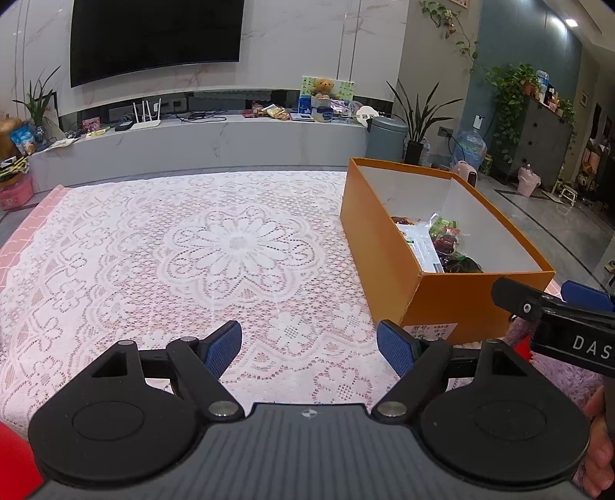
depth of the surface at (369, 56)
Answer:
161.8 centimeters
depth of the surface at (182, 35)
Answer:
120.1 centimeters
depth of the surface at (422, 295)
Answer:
23.6 centimeters
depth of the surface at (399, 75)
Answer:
173.4 centimeters
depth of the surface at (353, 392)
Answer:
25.9 centimeters
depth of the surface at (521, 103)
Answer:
174.9 centimeters
